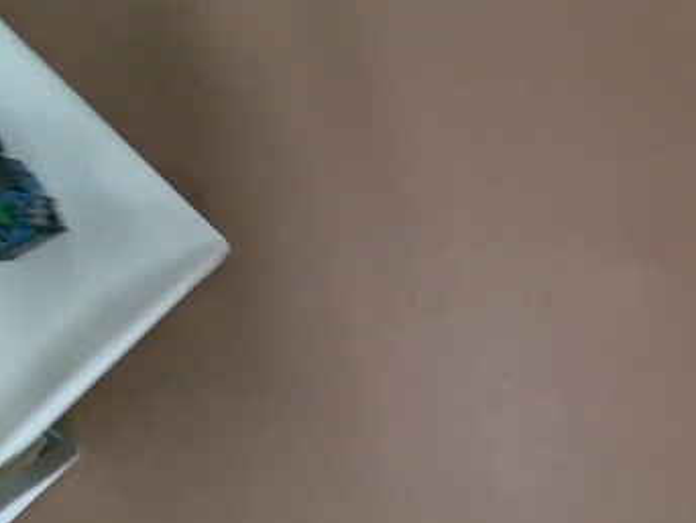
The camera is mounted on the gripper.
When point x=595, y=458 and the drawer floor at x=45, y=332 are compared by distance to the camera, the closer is the drawer floor at x=45, y=332.
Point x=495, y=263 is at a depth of 0.496 m.
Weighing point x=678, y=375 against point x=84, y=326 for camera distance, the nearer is point x=84, y=326.
